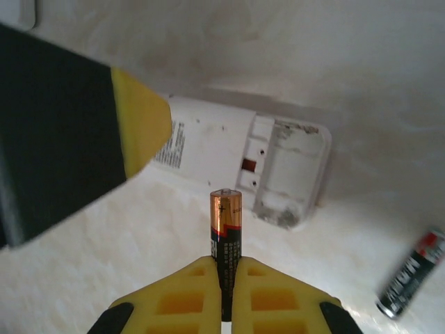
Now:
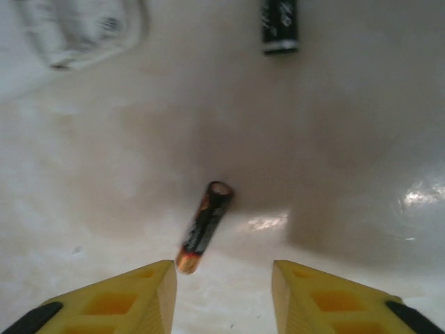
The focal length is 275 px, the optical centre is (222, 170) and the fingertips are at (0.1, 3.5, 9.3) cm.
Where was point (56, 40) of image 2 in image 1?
[249, 204]
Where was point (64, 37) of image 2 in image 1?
[253, 203]
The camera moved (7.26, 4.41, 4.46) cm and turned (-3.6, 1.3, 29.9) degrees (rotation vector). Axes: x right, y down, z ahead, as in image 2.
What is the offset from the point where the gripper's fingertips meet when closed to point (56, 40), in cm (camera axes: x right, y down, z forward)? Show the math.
Same point in image 1: (249, 204)
Lens distortion: small
Corrected for the turn = (249, 204) rotated by (3.6, -1.3, -29.9) degrees = (252, 171)
Shift in x = 252 - 56 = 196 px
Pixels from centre = 252 - 222 = 30 px
Depth = (focal length × move right - pixels from centre × move ahead) / shift = (275 × 7.26 - 30 × 4.46) / 196 = (1996.5 - 133.8) / 196 = 1862.7 / 196 = 9.5 cm
Right of the camera ≈ -5.9 cm
Down from the camera ≈ -4.6 cm
From the fingertips = (right, down, depth) - fingertips = (-5.9, -4.6, 9.5) - (0.1, 3.5, 9.3) = (-6.0, -8.1, 0.2) cm
Between the fingers? no
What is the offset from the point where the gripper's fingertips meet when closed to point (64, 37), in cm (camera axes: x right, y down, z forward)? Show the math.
Same point in image 1: (253, 203)
Lens distortion: small
Corrected for the turn = (253, 203) rotated by (3.6, -1.3, -29.9) degrees = (255, 168)
Shift in x = 255 - 64 = 191 px
Pixels from centre = 255 - 222 = 33 px
Depth = (focal length × move right - pixels from centre × move ahead) / shift = (275 × 7.26 - 33 × 4.46) / 191 = (1996.5 - 147.18) / 191 = 1849.32 / 191 = 9.7 cm
Right of the camera = (x - centre x) × depth / focal length = (64 - 222) × 9.7 / 275 = -5.6 cm
Down from the camera = (y - centre y) × depth / focal length = (37 - 170) × 9.7 / 275 = -4.7 cm
From the fingertips = (right, down, depth) - fingertips = (-5.6, -4.7, 9.7) - (0.1, 3.5, 9.3) = (-5.7, -8.2, 0.4) cm
Between the fingers? no
